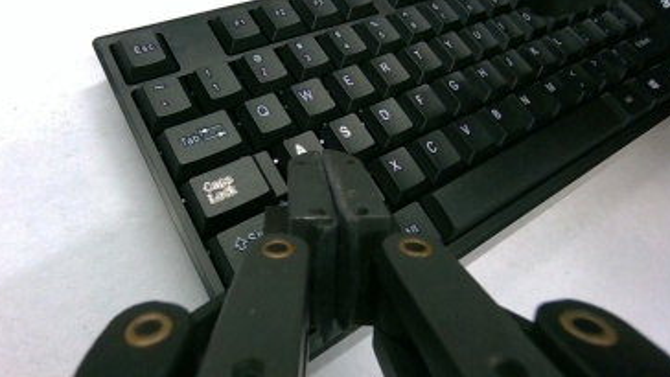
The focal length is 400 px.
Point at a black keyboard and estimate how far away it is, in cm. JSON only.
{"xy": [398, 67], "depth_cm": 16.3}
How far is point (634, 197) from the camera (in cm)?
18.3
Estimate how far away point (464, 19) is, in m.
0.19
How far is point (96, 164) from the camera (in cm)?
14.0
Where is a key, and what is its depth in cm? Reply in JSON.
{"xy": [201, 142], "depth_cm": 12.9}
